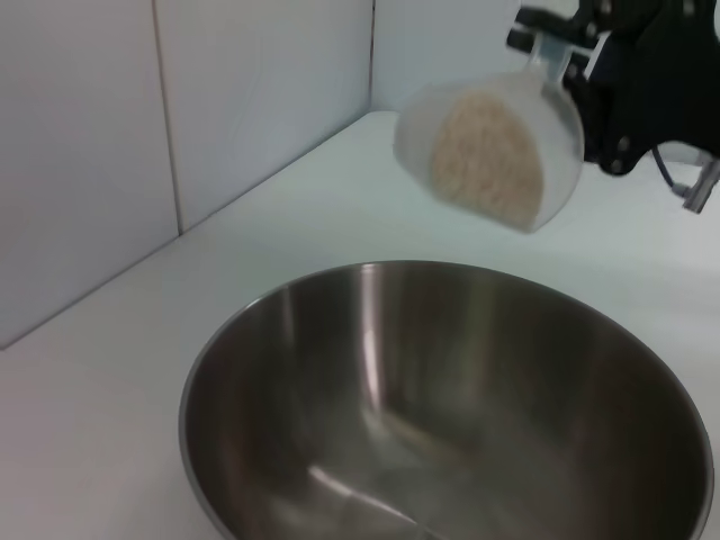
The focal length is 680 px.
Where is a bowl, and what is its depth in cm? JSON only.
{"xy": [450, 394], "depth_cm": 41.1}
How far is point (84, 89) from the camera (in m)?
0.463
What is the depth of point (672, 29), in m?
0.341
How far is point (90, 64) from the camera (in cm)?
46.2
